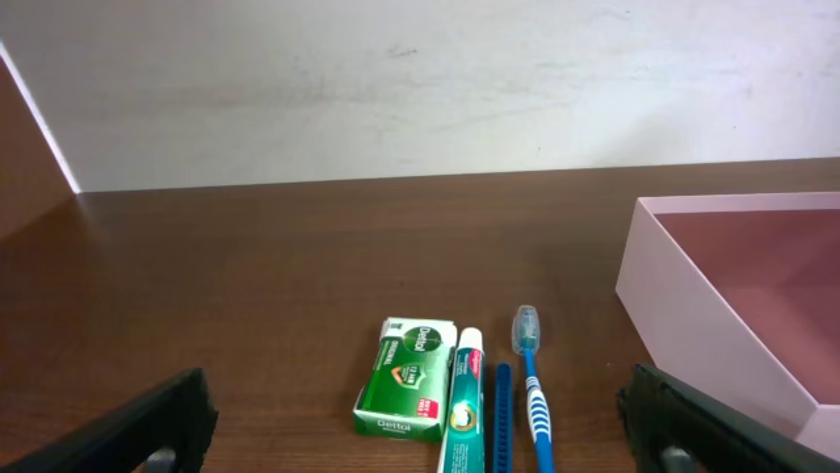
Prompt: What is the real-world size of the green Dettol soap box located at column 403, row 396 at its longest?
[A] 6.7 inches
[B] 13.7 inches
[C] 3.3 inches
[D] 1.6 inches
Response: C

